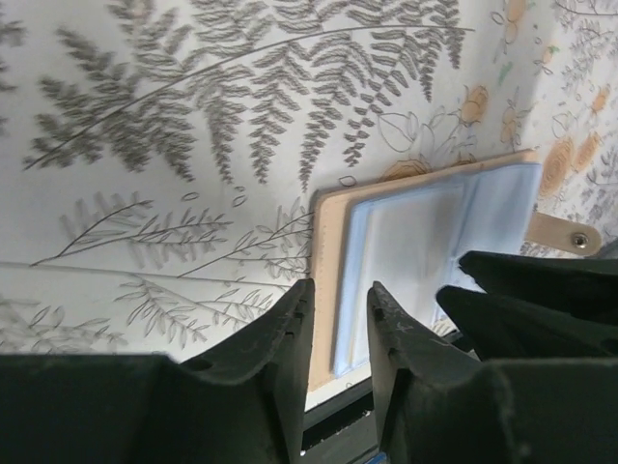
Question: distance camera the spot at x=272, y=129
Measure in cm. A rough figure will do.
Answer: Roughly 14 centimetres.

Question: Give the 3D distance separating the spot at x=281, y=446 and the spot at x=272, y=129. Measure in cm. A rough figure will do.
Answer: Roughly 9 centimetres.

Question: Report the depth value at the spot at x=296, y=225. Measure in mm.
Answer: Roughly 160 millimetres.

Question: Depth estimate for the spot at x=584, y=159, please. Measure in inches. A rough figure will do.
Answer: Roughly 11 inches.

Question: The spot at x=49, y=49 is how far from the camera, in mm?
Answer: Roughly 98 millimetres.

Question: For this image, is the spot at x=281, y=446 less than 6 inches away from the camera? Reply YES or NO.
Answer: YES.

